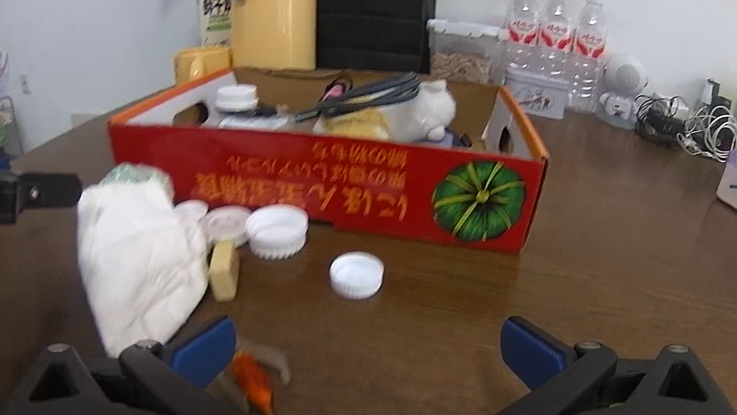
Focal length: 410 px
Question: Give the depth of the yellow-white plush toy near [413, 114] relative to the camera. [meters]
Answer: Roughly 0.325m.

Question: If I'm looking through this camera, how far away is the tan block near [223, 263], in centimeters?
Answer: I'd estimate 21.4cm.

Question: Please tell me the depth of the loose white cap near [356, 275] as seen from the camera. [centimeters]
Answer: Close to 23.1cm.

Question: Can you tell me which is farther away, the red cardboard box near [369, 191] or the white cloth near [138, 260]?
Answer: The red cardboard box is deeper.

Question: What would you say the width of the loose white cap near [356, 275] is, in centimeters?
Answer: Close to 3.1cm.

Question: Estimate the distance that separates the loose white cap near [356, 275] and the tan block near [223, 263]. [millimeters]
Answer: Around 75mm, point to point.

